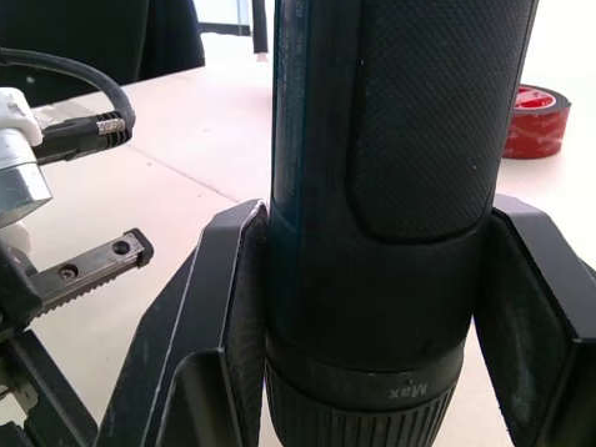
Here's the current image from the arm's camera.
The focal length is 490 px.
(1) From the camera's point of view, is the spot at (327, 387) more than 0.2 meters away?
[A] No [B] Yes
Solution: A
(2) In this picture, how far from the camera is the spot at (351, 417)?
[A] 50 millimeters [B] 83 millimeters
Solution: B
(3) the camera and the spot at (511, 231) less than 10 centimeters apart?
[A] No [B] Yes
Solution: B
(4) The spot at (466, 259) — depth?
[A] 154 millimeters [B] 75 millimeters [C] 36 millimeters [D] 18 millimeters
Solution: B
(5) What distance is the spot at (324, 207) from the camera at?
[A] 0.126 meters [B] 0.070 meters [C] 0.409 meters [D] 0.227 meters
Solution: B
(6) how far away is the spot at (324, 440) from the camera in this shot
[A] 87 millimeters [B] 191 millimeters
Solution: A
